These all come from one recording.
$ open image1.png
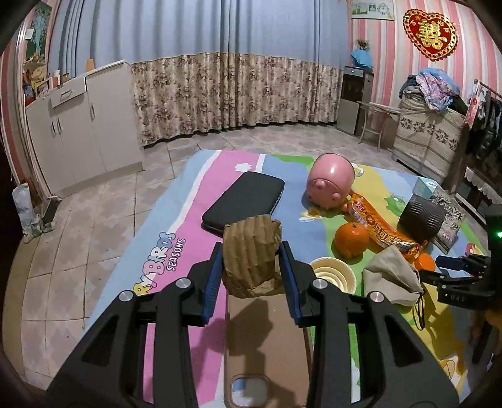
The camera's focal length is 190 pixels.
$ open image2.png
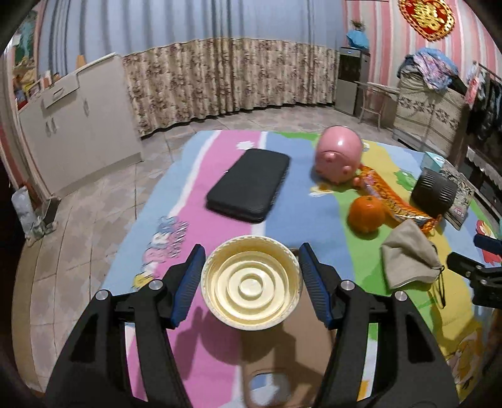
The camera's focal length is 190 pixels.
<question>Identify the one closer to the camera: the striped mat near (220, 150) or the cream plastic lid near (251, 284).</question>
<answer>the cream plastic lid</answer>
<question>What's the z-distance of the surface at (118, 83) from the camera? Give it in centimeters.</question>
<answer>around 94 cm</answer>
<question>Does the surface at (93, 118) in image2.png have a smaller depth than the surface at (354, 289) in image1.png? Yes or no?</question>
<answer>no</answer>
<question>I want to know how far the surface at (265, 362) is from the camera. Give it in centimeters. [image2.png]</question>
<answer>around 11 cm</answer>
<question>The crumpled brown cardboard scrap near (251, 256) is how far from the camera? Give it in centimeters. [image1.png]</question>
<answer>around 11 cm</answer>
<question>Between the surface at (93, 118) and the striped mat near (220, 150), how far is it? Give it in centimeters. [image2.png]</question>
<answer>around 135 cm</answer>
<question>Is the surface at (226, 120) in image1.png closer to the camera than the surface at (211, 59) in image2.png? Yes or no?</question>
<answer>no</answer>
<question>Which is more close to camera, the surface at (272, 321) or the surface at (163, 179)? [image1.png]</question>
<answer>the surface at (272, 321)</answer>
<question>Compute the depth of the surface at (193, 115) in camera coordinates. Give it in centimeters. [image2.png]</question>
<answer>around 197 cm</answer>
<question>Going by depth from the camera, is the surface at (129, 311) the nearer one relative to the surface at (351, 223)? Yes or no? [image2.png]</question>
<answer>yes</answer>
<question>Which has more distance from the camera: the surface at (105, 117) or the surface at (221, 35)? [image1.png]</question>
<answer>the surface at (221, 35)</answer>
